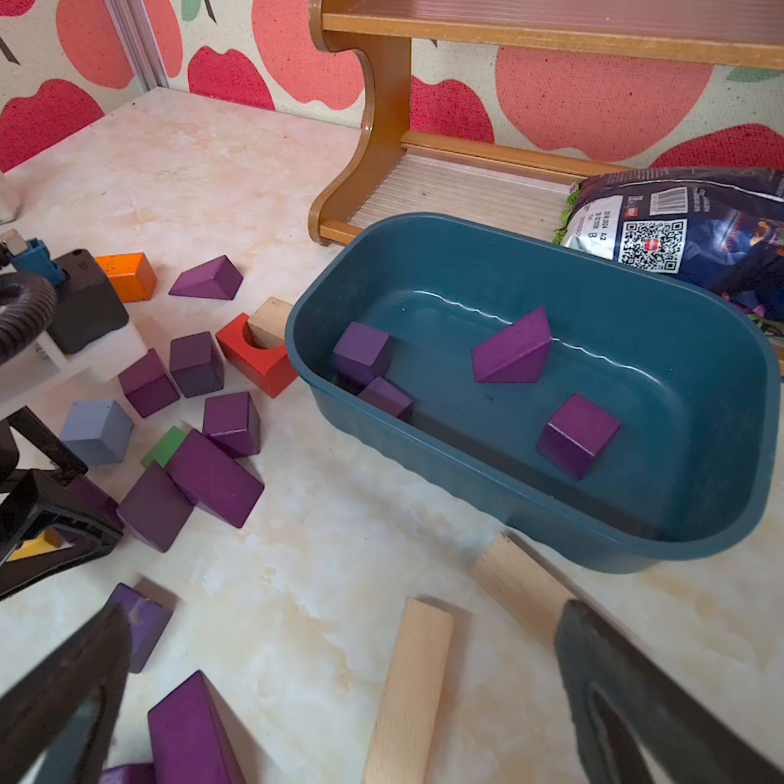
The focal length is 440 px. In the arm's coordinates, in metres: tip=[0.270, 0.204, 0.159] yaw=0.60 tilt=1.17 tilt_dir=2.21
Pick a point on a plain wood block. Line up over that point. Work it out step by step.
Plain wood block: pixel (398, 752)
Going straight down, the gripper lands at: (371, 709)
Gap right in the picture: about 0.011 m
Gap up in the picture: about -0.015 m
Picture right, in the arm's axes = (cos(yaw), sin(yaw)) = (cos(0.60), sin(0.60)) = (0.825, 0.565)
Picture up, in the arm's axes = (-sin(yaw), cos(yaw)) = (-0.565, 0.825)
Move = gap right * picture right + gap up * picture up = 0.011 * (0.825, 0.565) + (-0.015) * (-0.565, 0.825) = (0.018, -0.006) m
Target = tip + move = (0.270, 0.204) + (0.018, -0.006) = (0.288, 0.198) m
Distance to move = sqrt(0.018^2 + (-0.006)^2) = 0.019 m
Lined up to begin with (within 0.02 m)? 0.019 < 0.02, so yes
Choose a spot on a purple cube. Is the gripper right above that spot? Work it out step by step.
Purple cube: pixel (581, 428)
Going straight down, the gripper lands at: (371, 709)
Gap right in the picture: about 0.123 m
Gap up in the picture: about 0.116 m
Picture right, in the arm's axes = (cos(yaw), sin(yaw)) = (cos(0.60), sin(0.60)) = (0.825, 0.565)
Picture up, in the arm's axes = (-sin(yaw), cos(yaw)) = (-0.565, 0.825)
Move = gap right * picture right + gap up * picture up = 0.123 * (0.825, 0.565) + 0.116 * (-0.565, 0.825) = (0.036, 0.165) m
Target = tip + move = (0.270, 0.204) + (0.036, 0.165) = (0.306, 0.369) m
Distance to move = sqrt(0.036^2 + 0.165^2) = 0.169 m
Lined up (within 0.02 m)? 0.169 >= 0.02, so no
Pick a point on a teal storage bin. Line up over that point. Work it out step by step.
Teal storage bin: pixel (656, 349)
Going straight down, the gripper lands at: (371, 709)
Gap right in the picture: about 0.189 m
Gap up in the picture: about 0.171 m
Picture right, in the arm's axes = (cos(yaw), sin(yaw)) = (cos(0.60), sin(0.60)) = (0.825, 0.565)
Picture up, in the arm's axes = (-sin(yaw), cos(yaw)) = (-0.565, 0.825)
Move = gap right * picture right + gap up * picture up = 0.189 * (0.825, 0.565) + 0.171 * (-0.565, 0.825) = (0.059, 0.248) m
Target = tip + move = (0.270, 0.204) + (0.059, 0.248) = (0.329, 0.452) m
Distance to move = sqrt(0.059^2 + 0.248^2) = 0.255 m
Lined up to begin with (within 0.02 m)? 0.255 >= 0.02, so no
